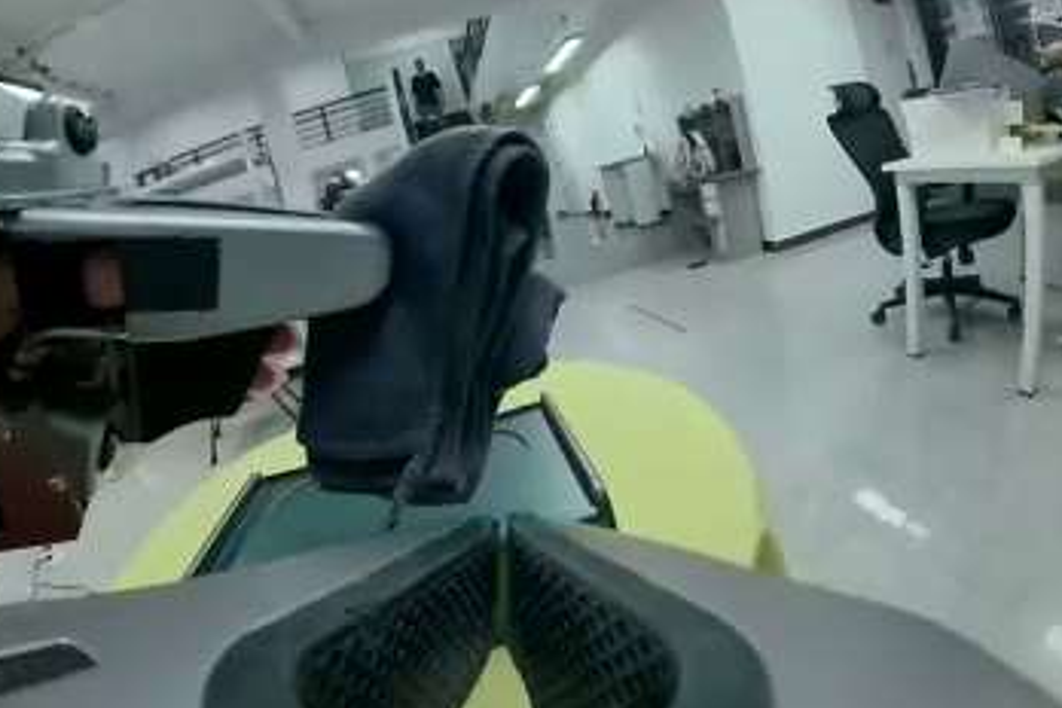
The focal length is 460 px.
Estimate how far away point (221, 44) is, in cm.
322.5
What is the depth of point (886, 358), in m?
1.55
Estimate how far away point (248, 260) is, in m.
0.11
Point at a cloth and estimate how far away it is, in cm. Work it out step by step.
Pixel: (413, 373)
Edge pixels: (394, 498), (479, 130)
Size in the image = √((479 − 394)² + (498 − 130)²) = 378 px
Real size ≈ 12.0 cm
Depth = focal length × real size / size in the image = 460 × 12.0 / 378 = 14.6 cm
